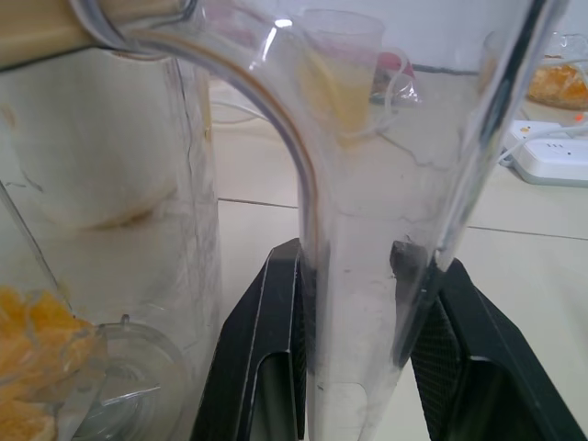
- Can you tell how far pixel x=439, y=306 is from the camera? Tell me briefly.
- Roughly 6.6 centimeters.
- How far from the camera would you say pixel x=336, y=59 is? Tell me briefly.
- Somewhere near 10.1 centimeters.
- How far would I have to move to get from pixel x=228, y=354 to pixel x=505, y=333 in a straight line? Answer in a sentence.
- It comes to 4.8 centimeters.
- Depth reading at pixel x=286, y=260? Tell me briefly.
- 7.5 centimeters or so.
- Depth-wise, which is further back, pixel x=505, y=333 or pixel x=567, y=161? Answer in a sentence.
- Pixel x=567, y=161 sits farther back.
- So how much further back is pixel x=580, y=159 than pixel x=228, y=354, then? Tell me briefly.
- 27.2 centimeters more distance.
